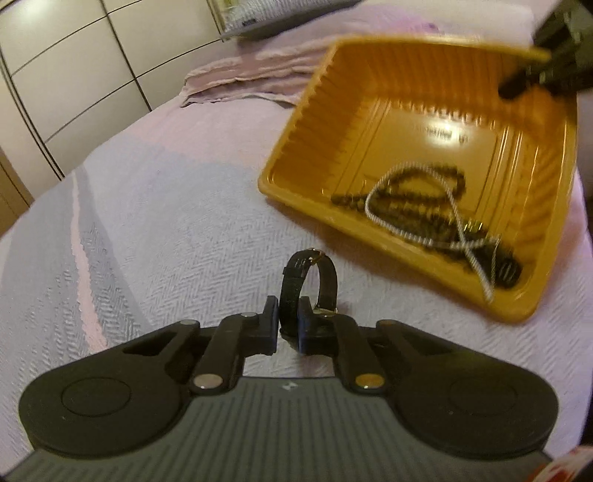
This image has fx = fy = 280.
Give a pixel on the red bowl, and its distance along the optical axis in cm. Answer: Not found
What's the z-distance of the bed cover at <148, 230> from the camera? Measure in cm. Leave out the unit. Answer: 34.5
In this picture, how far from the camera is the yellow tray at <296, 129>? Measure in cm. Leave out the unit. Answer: 28.1
